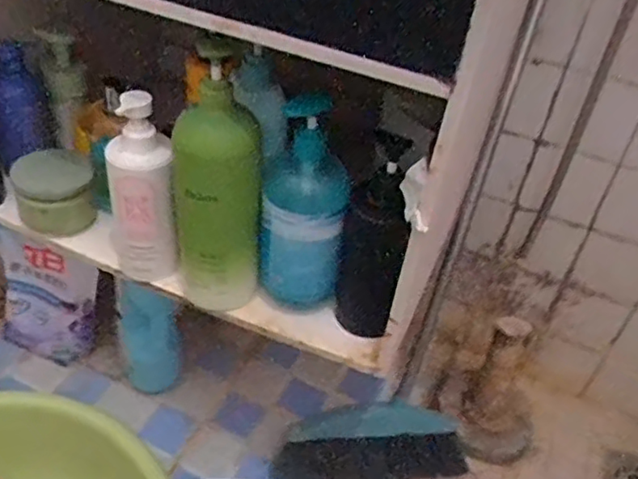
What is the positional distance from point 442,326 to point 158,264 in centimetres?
60.3

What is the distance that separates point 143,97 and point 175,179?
0.08 meters

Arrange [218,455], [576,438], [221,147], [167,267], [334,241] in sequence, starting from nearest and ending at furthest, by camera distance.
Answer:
[221,147], [334,241], [167,267], [218,455], [576,438]

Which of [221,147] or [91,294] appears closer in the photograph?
[221,147]

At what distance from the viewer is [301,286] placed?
61.2 centimetres

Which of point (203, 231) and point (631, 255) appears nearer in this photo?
point (203, 231)

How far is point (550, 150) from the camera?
91.0cm

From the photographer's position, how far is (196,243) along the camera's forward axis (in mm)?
585

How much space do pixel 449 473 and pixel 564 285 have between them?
0.36 m

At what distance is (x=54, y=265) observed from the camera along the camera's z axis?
90.4 centimetres

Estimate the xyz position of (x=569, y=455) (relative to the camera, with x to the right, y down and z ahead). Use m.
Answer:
(0.438, 0.378, 1.074)

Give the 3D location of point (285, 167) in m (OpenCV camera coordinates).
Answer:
(-0.031, -0.065, 0.557)

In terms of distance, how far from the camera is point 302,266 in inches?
23.49

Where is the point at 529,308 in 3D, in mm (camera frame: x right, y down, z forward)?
(359, 118, 1048)

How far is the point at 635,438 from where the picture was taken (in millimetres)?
1064

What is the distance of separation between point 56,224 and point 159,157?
20.3 cm

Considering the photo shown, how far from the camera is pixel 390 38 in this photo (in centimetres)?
41.8

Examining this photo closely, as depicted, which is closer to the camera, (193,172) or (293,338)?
(193,172)

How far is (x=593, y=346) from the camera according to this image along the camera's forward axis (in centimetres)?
105.6

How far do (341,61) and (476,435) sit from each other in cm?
73.4

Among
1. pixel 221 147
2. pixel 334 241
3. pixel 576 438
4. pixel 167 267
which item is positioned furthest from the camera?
pixel 576 438

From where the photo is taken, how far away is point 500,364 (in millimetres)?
988

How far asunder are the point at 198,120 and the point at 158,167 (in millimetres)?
84
